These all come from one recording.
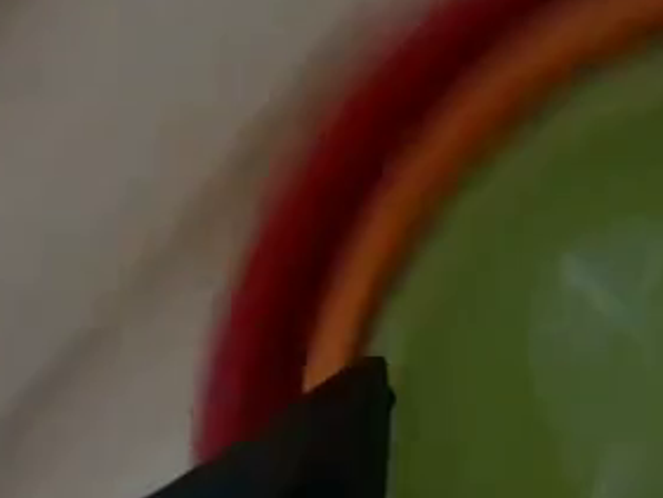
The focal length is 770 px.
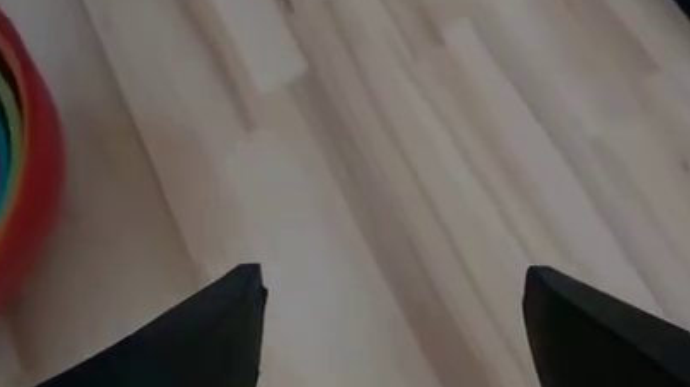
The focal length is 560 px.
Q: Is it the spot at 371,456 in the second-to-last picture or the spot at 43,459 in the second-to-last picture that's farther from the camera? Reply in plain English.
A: I'd go with the spot at 43,459 in the second-to-last picture.
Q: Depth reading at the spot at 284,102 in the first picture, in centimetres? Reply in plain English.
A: 24.5 centimeters from the camera.
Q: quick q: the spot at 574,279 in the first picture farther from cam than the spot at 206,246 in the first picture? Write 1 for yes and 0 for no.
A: 0
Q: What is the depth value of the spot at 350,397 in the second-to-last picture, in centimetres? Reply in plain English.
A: Maybe 9.2 centimeters.
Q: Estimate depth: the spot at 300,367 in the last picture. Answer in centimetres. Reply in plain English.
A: Around 36.4 centimeters.
